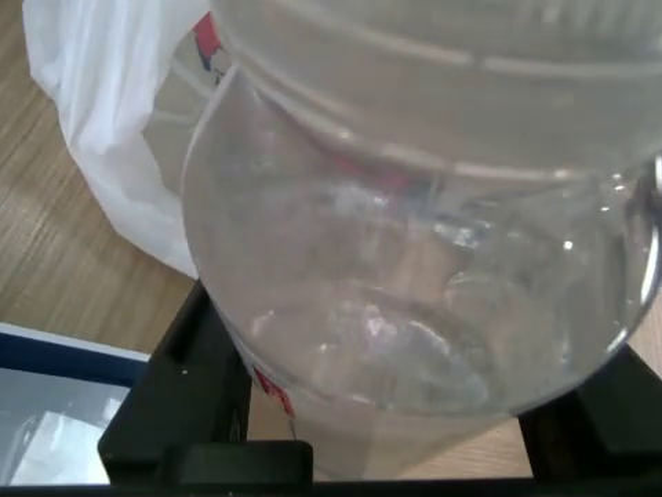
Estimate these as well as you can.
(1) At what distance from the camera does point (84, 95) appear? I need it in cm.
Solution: 19.5 cm
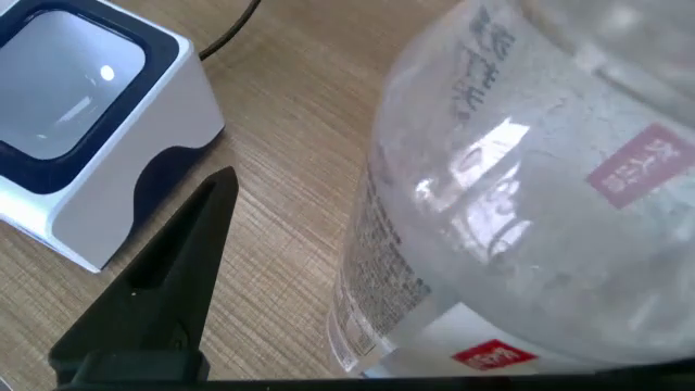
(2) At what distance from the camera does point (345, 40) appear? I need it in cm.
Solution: 27.8 cm
